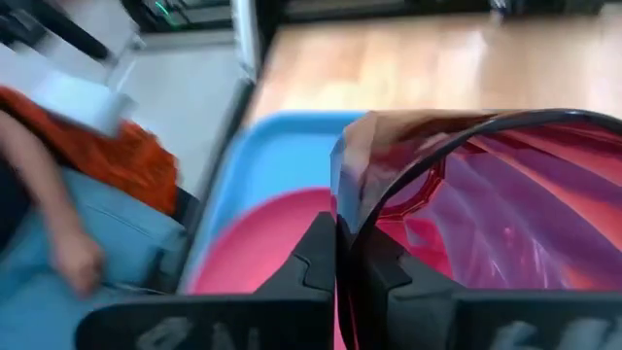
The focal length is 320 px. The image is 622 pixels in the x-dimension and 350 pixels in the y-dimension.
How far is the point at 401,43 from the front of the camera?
1.394 ft

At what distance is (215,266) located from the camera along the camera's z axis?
1.026 ft

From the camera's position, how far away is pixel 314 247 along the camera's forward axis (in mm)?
78

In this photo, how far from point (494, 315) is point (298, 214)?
29.5 centimetres

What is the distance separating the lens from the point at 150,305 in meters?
0.034

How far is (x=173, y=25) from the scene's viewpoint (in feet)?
1.952

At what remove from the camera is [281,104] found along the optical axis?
17.23 inches

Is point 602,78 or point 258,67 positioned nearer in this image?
point 602,78

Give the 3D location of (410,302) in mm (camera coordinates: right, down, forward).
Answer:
(17, 22, 54)

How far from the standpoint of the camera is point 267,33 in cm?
49.4

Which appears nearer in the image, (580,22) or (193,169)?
(580,22)

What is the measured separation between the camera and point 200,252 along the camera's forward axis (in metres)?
0.338

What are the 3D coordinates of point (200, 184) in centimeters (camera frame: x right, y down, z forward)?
(-14.4, 1.1, 41.5)

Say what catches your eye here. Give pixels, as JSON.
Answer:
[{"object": "person", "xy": [58, 243]}]

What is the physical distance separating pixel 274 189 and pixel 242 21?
0.251m

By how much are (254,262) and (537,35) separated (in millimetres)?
415

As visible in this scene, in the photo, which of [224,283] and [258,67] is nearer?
[224,283]

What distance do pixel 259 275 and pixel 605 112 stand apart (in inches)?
14.85
